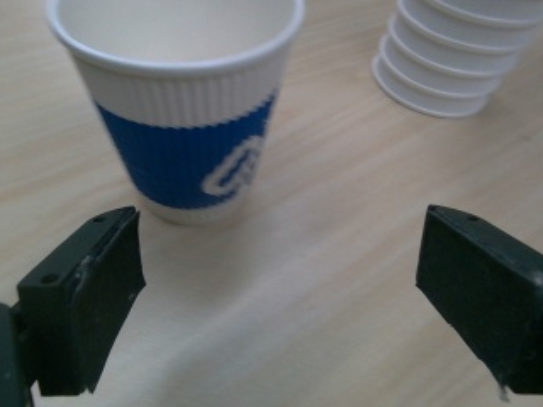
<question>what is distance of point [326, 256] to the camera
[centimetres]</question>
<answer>Approx. 17.3 cm</answer>
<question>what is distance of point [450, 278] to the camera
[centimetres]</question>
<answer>Approx. 8.1 cm</answer>
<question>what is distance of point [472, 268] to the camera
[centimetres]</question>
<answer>Approx. 7.6 cm</answer>
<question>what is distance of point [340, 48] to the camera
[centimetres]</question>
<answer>Approx. 28.0 cm</answer>
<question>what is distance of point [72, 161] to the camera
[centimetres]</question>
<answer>Approx. 18.5 cm</answer>
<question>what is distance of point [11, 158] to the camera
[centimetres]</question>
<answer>Approx. 18.0 cm</answer>
